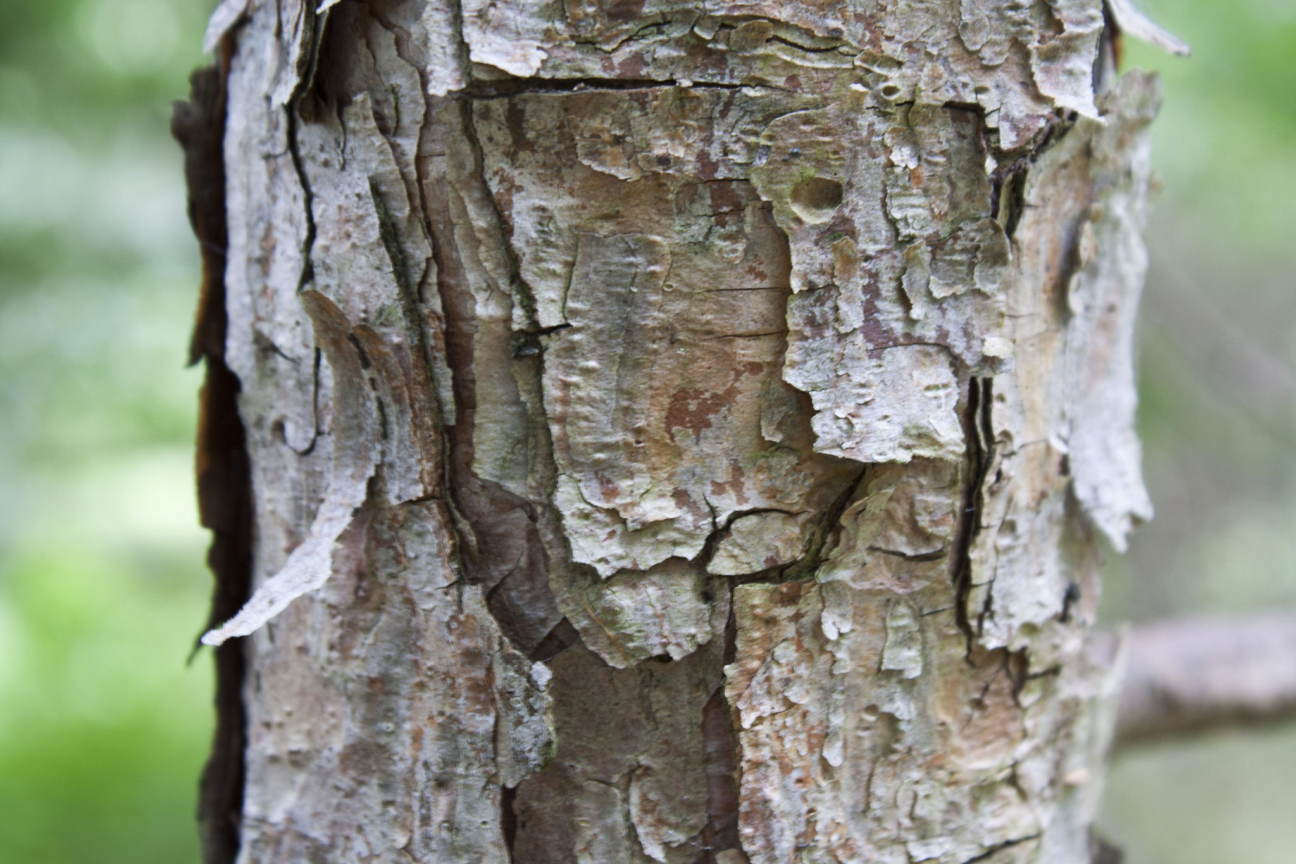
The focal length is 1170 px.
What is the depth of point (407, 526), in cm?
18.8
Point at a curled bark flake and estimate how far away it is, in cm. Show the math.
Location: (340, 483)
Edges: (257, 628), (345, 318)
Size in the image = sqrt((345 - 257)^2 + (628 - 318)^2) = 322 px
Real size: about 5.2 cm
Distance from the camera = focal length * real size / size in the image = 1170 * 5.2 / 322 = 18.9 cm
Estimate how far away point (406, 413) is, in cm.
18.5
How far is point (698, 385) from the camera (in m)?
0.18
